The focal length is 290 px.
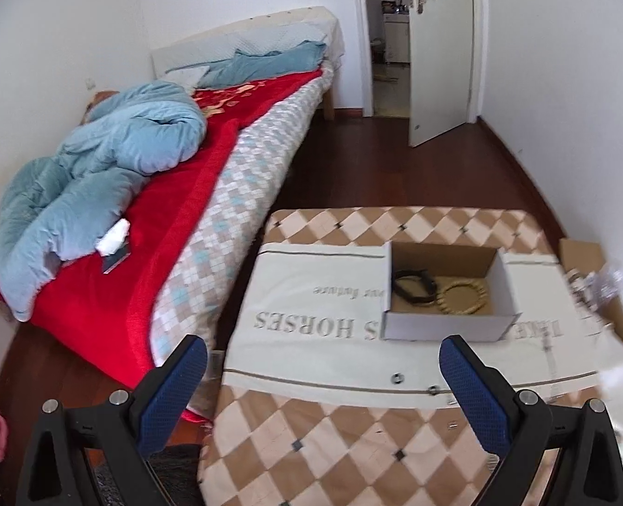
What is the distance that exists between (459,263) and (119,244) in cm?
64.2

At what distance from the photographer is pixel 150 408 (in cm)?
6.3

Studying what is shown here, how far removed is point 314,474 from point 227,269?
38.7cm

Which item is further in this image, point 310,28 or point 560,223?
point 310,28

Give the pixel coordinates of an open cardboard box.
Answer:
(447, 330)

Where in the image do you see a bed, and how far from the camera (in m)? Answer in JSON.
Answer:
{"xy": [143, 226], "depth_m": 0.526}

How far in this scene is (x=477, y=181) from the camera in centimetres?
133.1

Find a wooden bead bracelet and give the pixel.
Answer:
(462, 295)

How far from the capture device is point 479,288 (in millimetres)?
386

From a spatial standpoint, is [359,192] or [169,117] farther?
[359,192]

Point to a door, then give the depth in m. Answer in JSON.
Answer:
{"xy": [436, 40], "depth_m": 1.219}

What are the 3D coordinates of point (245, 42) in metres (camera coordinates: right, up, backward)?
(-0.505, 1.547, -1.642)

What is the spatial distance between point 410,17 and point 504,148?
1.02 metres

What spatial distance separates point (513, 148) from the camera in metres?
1.34

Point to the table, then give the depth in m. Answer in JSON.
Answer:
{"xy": [320, 463], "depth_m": 0.262}

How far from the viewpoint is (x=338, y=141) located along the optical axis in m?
1.79

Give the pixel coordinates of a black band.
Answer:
(414,285)

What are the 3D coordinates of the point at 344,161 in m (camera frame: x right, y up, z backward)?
(0.191, 0.529, -1.585)

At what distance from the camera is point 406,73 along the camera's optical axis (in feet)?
10.75

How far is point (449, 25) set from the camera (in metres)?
1.20

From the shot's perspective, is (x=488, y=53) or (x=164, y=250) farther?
(x=488, y=53)

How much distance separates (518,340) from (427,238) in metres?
0.24

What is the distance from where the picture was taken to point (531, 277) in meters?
0.39
